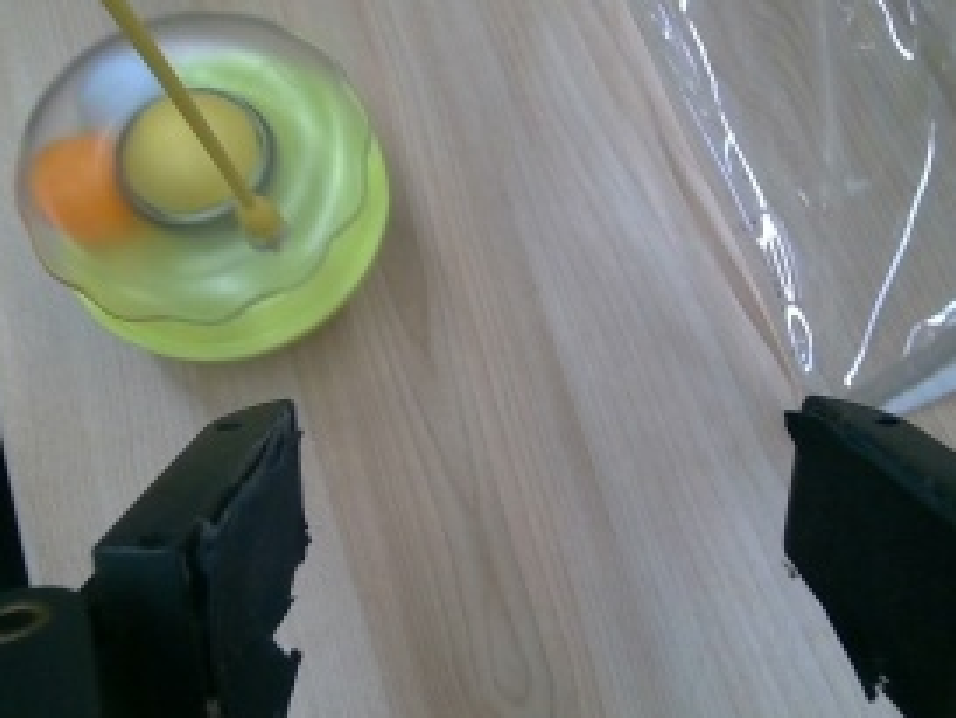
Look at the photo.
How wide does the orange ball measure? About 1.9 centimeters
